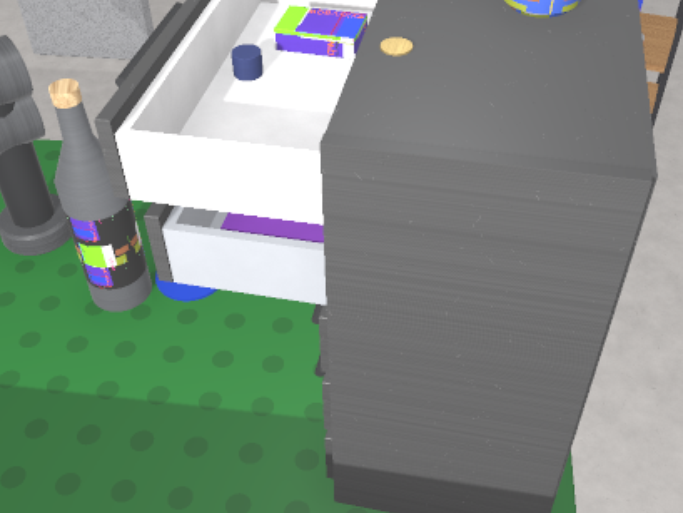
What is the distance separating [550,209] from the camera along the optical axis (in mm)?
504

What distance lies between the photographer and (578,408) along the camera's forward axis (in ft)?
2.066

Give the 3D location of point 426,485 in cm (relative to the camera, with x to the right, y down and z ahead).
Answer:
(7.9, 21.2, 75.2)

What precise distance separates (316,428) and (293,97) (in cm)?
36.9

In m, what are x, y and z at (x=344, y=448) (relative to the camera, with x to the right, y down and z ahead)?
(0.003, 0.176, 0.740)

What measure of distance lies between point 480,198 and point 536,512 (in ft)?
1.210

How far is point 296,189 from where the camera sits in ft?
1.845

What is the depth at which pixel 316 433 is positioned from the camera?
0.868 meters

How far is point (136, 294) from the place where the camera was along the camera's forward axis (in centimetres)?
99.4

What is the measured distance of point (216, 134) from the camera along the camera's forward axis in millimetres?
658

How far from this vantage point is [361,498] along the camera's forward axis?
0.795 metres

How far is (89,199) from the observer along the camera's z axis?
0.875 m

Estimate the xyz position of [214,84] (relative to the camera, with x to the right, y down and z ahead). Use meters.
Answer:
(-0.113, -0.153, 0.714)

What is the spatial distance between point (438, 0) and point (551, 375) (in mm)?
307

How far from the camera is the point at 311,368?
3.057 ft
